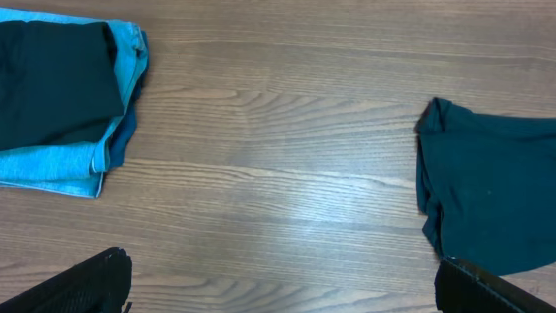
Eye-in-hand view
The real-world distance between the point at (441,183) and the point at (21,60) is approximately 23in.
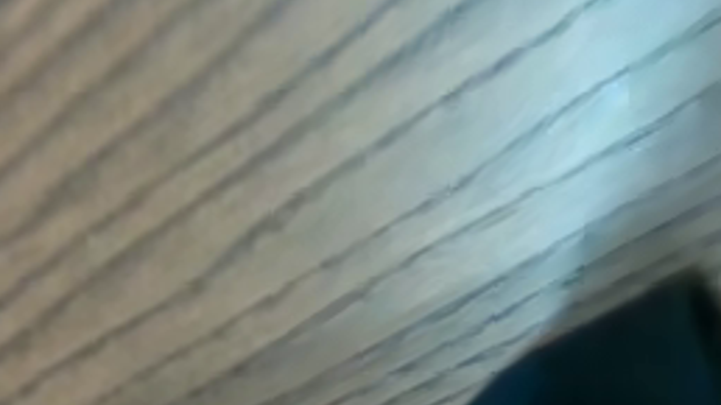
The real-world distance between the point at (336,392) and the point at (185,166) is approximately 2in.
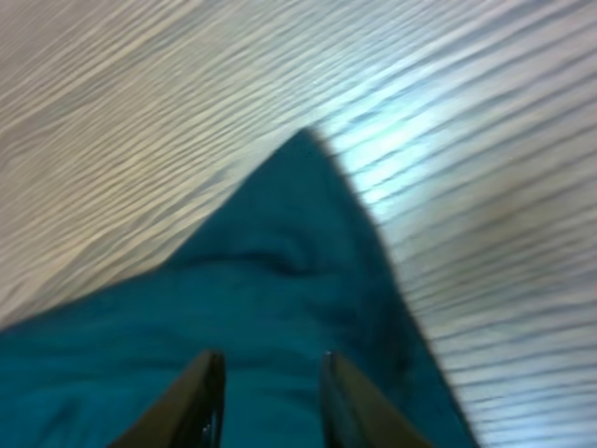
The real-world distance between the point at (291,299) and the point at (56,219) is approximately 7in.
